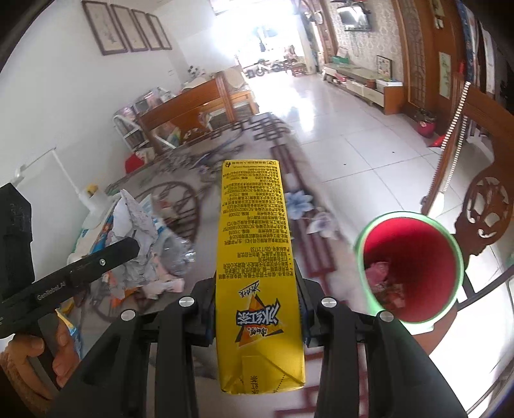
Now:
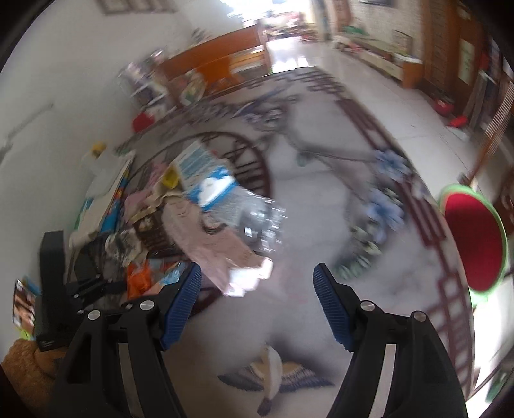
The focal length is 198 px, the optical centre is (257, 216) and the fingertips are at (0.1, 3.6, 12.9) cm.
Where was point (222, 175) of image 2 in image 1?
[154, 222]
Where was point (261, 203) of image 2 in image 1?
[175, 241]
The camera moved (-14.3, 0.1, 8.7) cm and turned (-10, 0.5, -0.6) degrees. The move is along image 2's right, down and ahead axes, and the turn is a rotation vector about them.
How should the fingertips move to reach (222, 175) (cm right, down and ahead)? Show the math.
Same point in image 1: (154, 222)
Lens distortion: too large to triangulate
Estimated depth ~ 21.5 cm
Right of the camera ~ -3.9 cm
Down from the camera ~ -4.6 cm
Offset = (right, down, depth) - fingertips = (-3.9, -4.6, 21.5) - (0.1, 3.6, 12.9) = (-4.0, -8.2, 8.6) cm
If I closed now, would that point be between the fingertips? no
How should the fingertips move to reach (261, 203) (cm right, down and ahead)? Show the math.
Same point in image 1: (175, 241)
Lens distortion: too large to triangulate
Estimated depth ~ 21.6 cm
Right of the camera = (x - centre x) * depth / focal length = (261 - 257) * 21.6 / 198 = 0.4 cm
Down from the camera = (y - centre y) * depth / focal length = (203 - 216) * 21.6 / 198 = -1.4 cm
Offset = (right, down, depth) - fingertips = (0.4, -1.4, 21.6) - (0.1, 3.6, 12.9) = (0.3, -5.0, 8.7) cm
If I closed now, would that point be between the fingertips? no
